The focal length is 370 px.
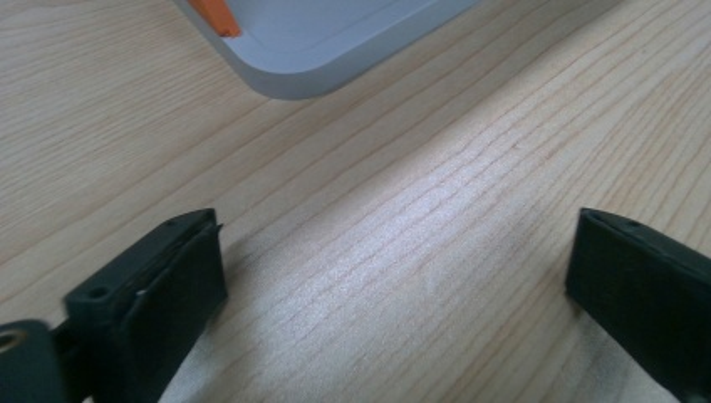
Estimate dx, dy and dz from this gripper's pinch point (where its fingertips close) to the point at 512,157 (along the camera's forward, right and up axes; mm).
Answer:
(3, 40, 22)

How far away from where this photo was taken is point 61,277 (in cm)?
10.0

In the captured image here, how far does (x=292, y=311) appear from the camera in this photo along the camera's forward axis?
0.315ft

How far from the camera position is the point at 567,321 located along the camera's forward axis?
0.310ft

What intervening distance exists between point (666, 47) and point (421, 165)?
0.357ft

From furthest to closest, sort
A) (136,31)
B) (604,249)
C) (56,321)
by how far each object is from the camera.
(136,31), (56,321), (604,249)

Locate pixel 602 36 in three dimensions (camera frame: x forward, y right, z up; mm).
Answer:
(139, 95, 64)

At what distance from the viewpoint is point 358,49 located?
0.410 ft

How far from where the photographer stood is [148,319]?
0.061 metres

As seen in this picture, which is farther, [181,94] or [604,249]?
[181,94]

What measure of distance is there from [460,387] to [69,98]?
0.511 ft

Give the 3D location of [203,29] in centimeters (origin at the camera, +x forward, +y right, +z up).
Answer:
(13.6, -5.7, 6.5)

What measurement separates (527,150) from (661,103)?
2.12 inches

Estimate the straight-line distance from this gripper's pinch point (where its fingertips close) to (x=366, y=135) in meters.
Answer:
0.031

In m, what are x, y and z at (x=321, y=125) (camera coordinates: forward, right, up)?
(0.122, -0.012, 0.026)

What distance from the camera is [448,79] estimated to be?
5.12 inches

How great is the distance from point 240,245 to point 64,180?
0.205ft

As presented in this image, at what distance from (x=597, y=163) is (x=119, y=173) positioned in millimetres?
152

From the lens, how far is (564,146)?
0.386ft

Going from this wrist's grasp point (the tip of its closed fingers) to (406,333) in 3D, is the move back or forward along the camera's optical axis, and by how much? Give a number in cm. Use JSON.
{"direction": "back", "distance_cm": 2.0}

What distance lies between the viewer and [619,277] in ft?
0.231

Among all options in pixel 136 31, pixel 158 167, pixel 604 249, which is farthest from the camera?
pixel 136 31

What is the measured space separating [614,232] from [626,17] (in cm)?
12.1

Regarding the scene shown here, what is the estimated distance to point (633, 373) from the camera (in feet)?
0.293

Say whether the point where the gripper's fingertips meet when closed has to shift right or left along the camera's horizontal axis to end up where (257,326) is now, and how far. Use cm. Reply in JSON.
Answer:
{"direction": "left", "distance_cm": 3.5}

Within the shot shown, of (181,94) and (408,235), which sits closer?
(408,235)
